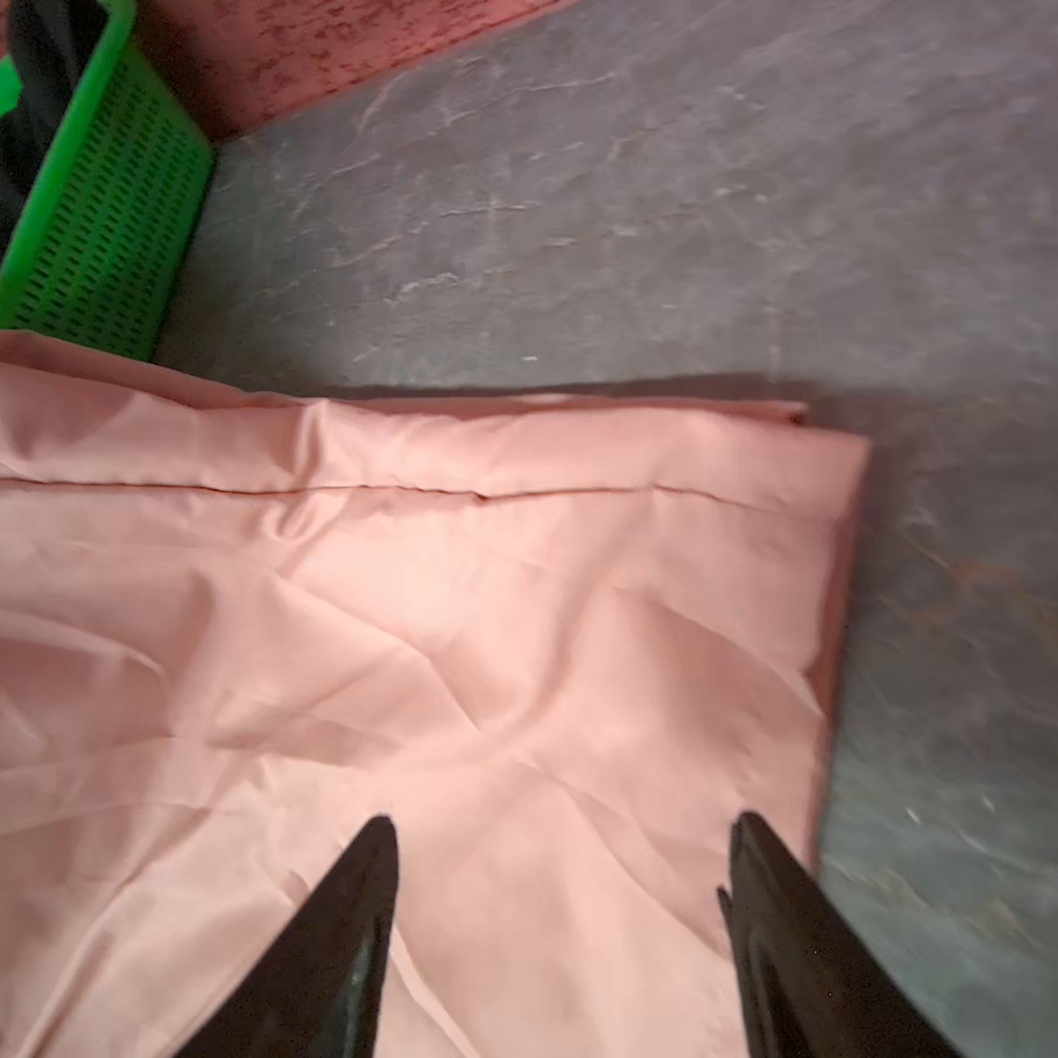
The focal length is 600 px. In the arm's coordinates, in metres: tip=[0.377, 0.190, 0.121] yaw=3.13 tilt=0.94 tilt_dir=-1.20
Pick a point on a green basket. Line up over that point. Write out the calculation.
Green basket: pixel (90, 266)
Spot straight below the gripper: (697, 814)
Error right in the picture ≈ -0.340 m
Error up in the picture ≈ 0.286 m
Picture right, in the arm's axes = (cos(yaw), sin(yaw)) = (cos(3.13), sin(3.13)) = (-1.000, 0.012)
Picture up, in the arm's axes = (-sin(yaw), cos(yaw)) = (-0.012, -1.000)
Move = error right · picture right + error up · picture up = -0.340 · (-1.000, 0.012) + 0.286 · (-0.012, -1.000) = (0.337, -0.290) m
New position = tip + move = (0.377, 0.190) + (0.337, -0.290) = (0.714, -0.100) m
Distance to move = √(0.337² + (-0.290)²) = 0.445 m
Lined up to begin with (within 0.02 m)? 0.445 ≥ 0.02, so no
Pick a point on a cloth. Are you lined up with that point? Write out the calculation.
Cloth: pixel (460, 629)
Spot straight below the gripper: (697, 814)
Error right in the picture ≈ -0.073 m
Error up in the picture ≈ 0.054 m
Picture right, in the arm's axes = (cos(yaw), sin(yaw)) = (cos(3.13), sin(3.13)) = (-1.000, 0.012)
Picture up, in the arm's axes = (-sin(yaw), cos(yaw)) = (-0.012, -1.000)
Move = error right · picture right + error up · picture up = -0.073 · (-1.000, 0.012) + 0.054 · (-0.012, -1.000) = (0.072, -0.055) m
New position = tip + move = (0.377, 0.190) + (0.072, -0.055) = (0.449, 0.135) m
Distance to move = √(0.072² + (-0.055)²) = 0.091 m
Lined up (within 0.02 m)? 0.091 ≥ 0.02, so no
